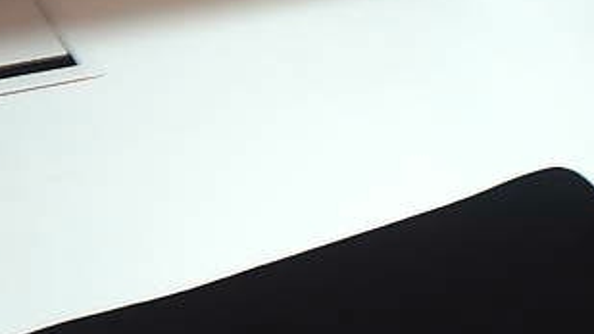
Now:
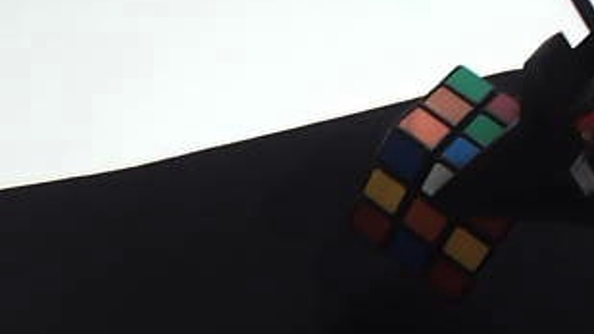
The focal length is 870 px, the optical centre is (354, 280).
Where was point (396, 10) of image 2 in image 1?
[427, 120]
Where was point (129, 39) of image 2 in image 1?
[179, 168]
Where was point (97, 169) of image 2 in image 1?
[154, 294]
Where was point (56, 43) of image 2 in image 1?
[112, 177]
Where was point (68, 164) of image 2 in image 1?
[127, 291]
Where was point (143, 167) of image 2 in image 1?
[197, 289]
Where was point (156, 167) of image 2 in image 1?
[209, 288]
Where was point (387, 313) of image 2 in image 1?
out of view
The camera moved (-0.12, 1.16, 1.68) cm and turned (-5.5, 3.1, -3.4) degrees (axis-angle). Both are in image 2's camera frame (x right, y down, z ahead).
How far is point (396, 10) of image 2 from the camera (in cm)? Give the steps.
Match in image 1: (427, 120)
Lens distortion: small
Corrected for the turn = (427, 120) rotated by (5.5, -3.1, 3.4) degrees = (393, 36)
Parallax in y = 36 - 10 = 26 px
Pixels from centre = 36 - 280 = -244 px
Depth = (focal length * move down - pixels from centre * move ahead) / parallax = (870 * 1.16 - (-244) * 1.68) / 26 = (1009.2 - (-409.92)) / 26 = 1419.12 / 26 = 54.6 cm
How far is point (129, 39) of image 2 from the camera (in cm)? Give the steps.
Match in image 1: (179, 168)
Lens distortion: small
Corrected for the turn = (179, 168) rotated by (5.5, -3.1, 3.4) degrees = (136, 68)
Parallax in y = 68 - 39 = 29 px
Pixels from centre = 68 - 280 = -212 px
Depth = (focal length * move down - pixels from centre * move ahead) / parallax = (870 * 1.16 - (-212) * 1.68) / 29 = (1009.2 - (-356.16)) / 29 = 1365.36 / 29 = 47.1 cm
